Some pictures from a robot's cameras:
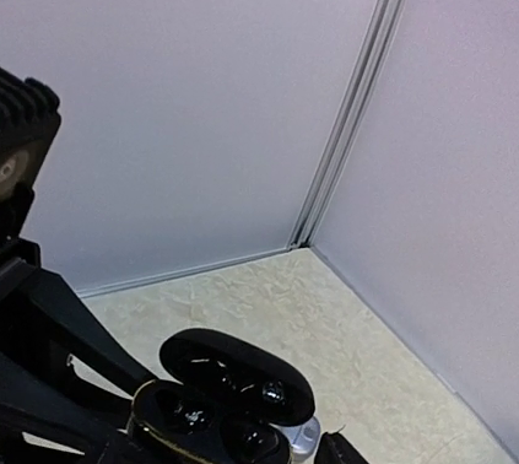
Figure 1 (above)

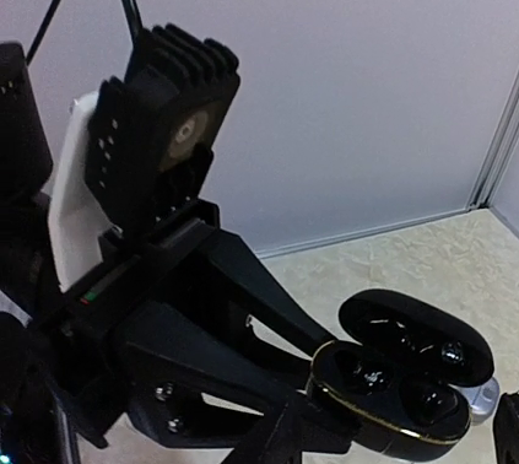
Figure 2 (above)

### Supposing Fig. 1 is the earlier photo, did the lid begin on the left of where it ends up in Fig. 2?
yes

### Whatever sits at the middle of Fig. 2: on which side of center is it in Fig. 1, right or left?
left

